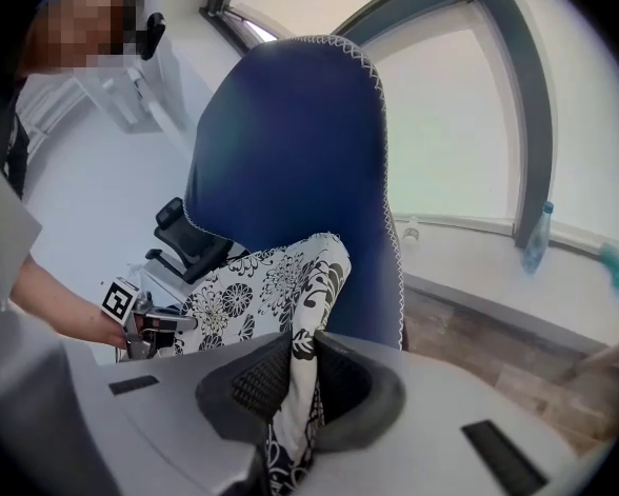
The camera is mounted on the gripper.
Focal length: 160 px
The spot at pixel (187, 279) or the spot at pixel (167, 221), farther from camera? spot at pixel (167, 221)
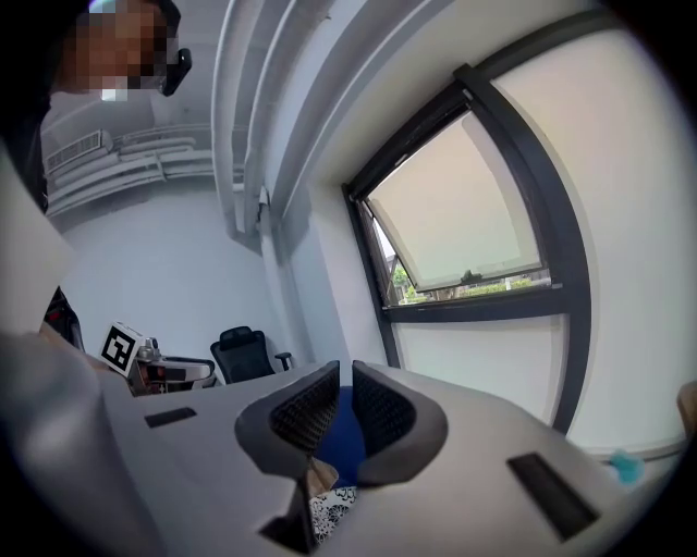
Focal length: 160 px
The spot at pixel (219, 165) or the spot at pixel (251, 250), farther from camera? spot at pixel (251, 250)
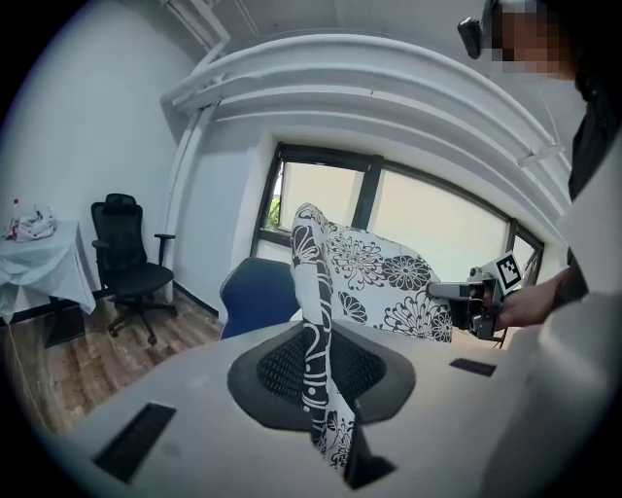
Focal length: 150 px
The spot at pixel (362, 127) or the spot at pixel (217, 222), farther from camera? spot at pixel (217, 222)
